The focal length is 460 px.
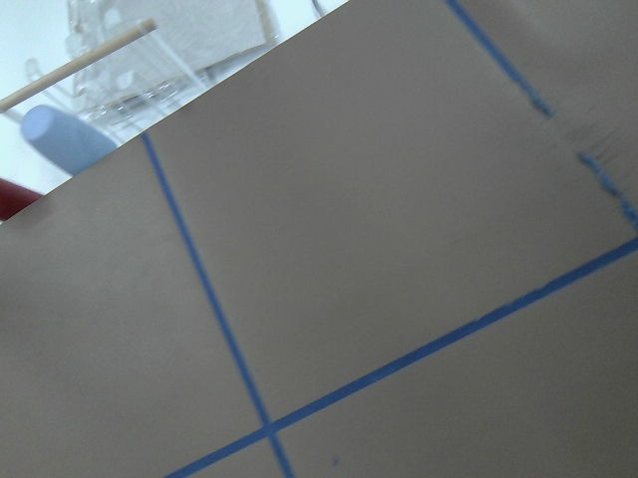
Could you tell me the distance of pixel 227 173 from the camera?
1.797ft

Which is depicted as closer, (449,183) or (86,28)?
(449,183)

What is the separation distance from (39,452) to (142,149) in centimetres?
37.8

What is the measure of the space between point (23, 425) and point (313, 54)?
0.56 m

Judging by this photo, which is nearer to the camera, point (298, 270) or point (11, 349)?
point (298, 270)

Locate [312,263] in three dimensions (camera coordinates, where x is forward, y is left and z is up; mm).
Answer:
(491, 7, -23)

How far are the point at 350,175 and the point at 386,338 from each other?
0.18 meters

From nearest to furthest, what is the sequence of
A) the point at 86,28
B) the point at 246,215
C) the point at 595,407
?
the point at 595,407, the point at 246,215, the point at 86,28

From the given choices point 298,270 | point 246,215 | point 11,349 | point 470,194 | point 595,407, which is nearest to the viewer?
point 595,407

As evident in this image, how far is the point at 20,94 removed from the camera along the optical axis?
60.7cm

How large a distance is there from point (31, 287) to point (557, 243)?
612 mm

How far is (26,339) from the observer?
0.57m

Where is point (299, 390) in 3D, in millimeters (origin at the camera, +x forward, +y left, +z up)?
(463, 20, -149)

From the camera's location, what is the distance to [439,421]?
421 mm

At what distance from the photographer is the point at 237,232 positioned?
20.69 inches

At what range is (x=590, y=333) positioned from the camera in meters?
0.40

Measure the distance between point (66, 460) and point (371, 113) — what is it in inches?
20.38

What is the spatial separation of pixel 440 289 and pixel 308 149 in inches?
8.36

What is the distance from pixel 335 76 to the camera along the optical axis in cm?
53.8

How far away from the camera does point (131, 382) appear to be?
0.52 meters

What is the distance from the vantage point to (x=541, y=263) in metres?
0.43

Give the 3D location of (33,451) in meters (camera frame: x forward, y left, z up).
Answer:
(0.532, 0.330, -0.243)

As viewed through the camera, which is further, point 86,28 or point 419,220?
point 86,28
